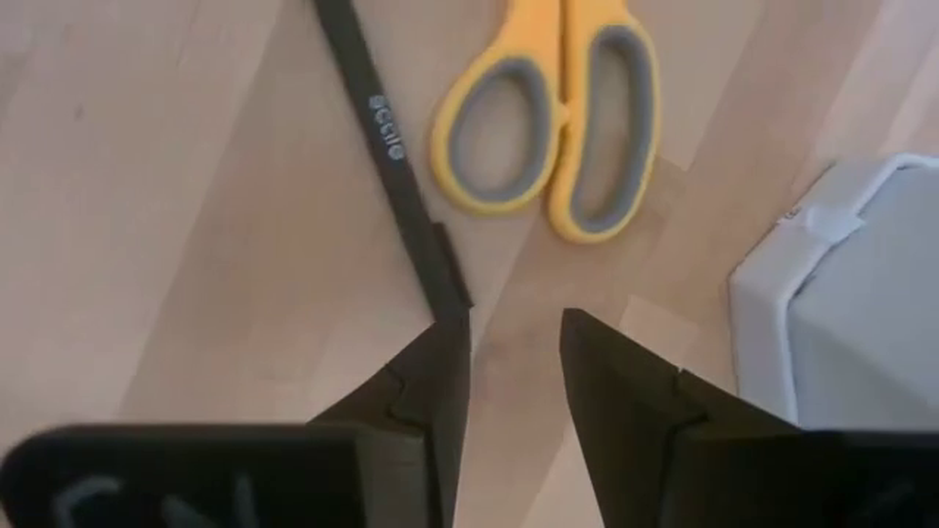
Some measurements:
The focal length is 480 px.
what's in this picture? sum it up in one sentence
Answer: a robot gripper's black fingers are over a wooden surface with a black pen, a pair of scissors with yellow and grey handles, and part of a white container on the right.
Is the closest approach of the TCP's axis to the black pen at (393, 162) within 3 centimeters?
Answer: No.
how far ahead along the gripper direction is the black pen at (393, 162)
Answer: 4 centimeters.
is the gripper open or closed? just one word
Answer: open
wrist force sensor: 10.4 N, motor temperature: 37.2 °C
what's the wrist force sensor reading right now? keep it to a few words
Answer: 10.4 N
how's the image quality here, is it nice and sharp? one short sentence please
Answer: no, it's a bit soft and blurry.
